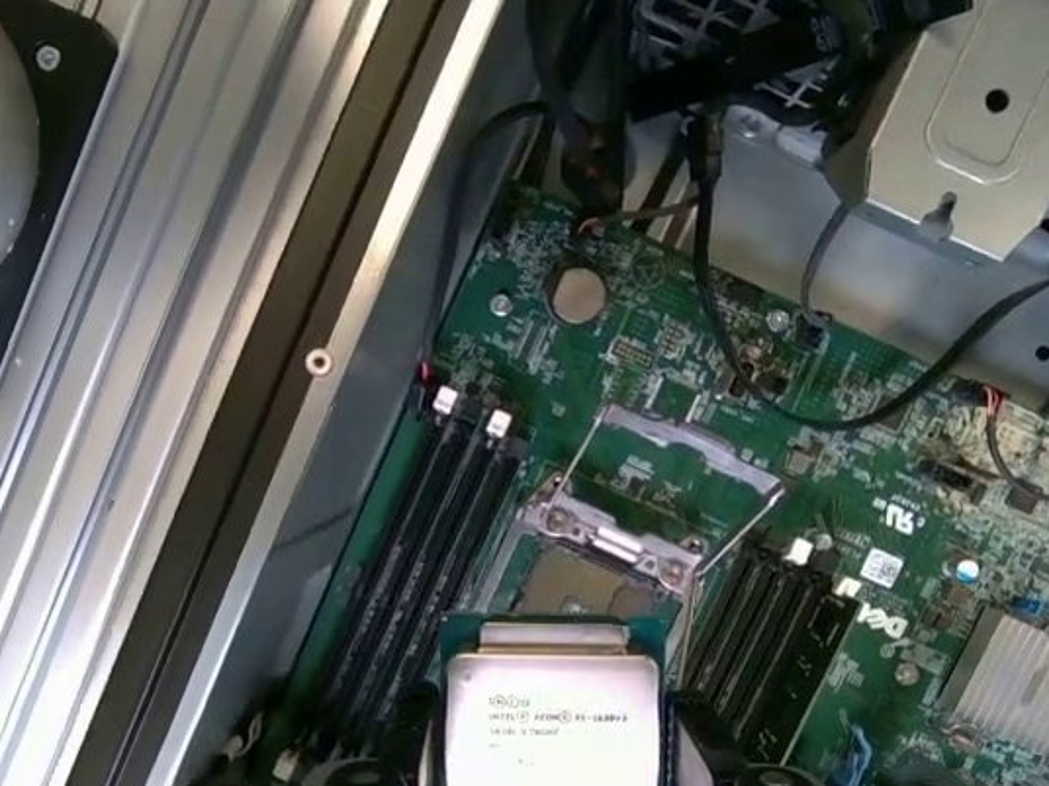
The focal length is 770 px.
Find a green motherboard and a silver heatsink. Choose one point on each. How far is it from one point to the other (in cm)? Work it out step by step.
Green motherboard: at (903, 499), depth ≈ 28.3 cm
Silver heatsink: at (1024, 685), depth ≈ 27.4 cm
Difference in the image plane ≈ 7.8 cm
Depth difference = 28.3 − 27.4 = 0.9 cm
Total distance = √(difference in the image plane² + depth difference²) = √(7.8² + 0.9²) = 7.9 cm
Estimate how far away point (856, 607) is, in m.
0.254
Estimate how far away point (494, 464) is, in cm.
28.5
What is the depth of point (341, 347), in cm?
13.7
